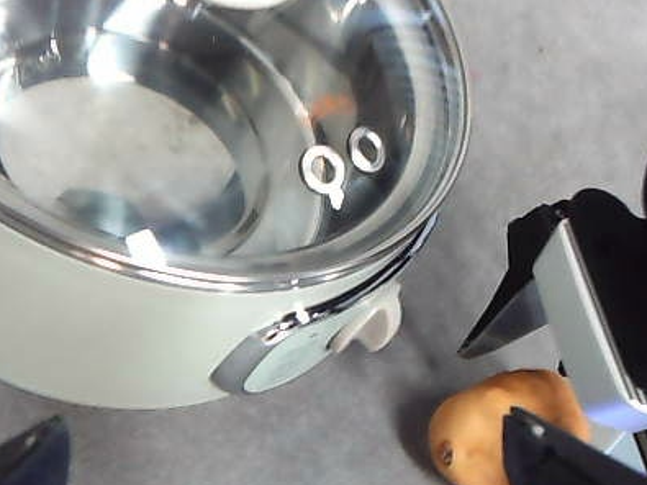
Aligning with the lid near (199, 89). Lateral correction? Vertical correction (m)? Digits only. Positive means right and up. Answer: (-0.047, 0.031)
The orange-brown potato near (464, 433), left or right of the fingertips, and how much (m)? Digits only. Positive means right. Answer: 0.088
How far must the end effector move forward until its tips are level with the orange-brown potato near (464, 433) (m)? Digits only. Answer: 0.205
From the fingertips, how far forward (along the gripper axis) is the lid near (199, 89) (m)? Digits only. Answer: 0.300
